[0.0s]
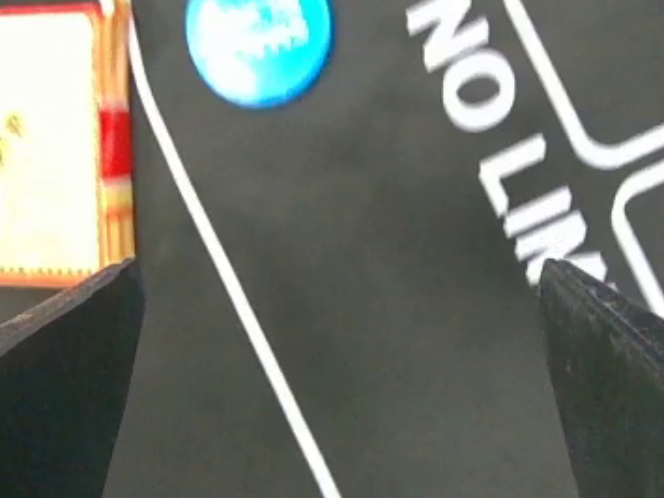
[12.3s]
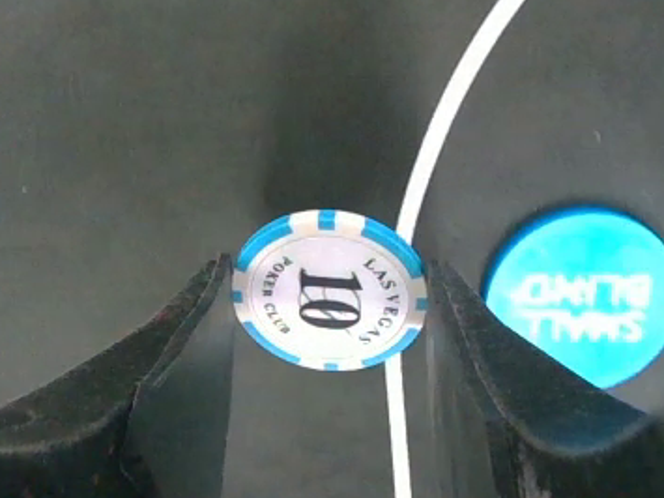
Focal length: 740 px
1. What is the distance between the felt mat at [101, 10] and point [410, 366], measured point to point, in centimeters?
12cm
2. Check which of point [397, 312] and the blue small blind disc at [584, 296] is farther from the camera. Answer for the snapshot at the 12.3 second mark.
The blue small blind disc at [584, 296]
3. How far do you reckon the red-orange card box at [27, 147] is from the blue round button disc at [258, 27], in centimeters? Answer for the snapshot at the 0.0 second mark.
9cm
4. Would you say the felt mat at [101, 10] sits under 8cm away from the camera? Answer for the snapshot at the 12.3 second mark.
No
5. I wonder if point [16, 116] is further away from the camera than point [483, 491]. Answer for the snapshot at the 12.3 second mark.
Yes
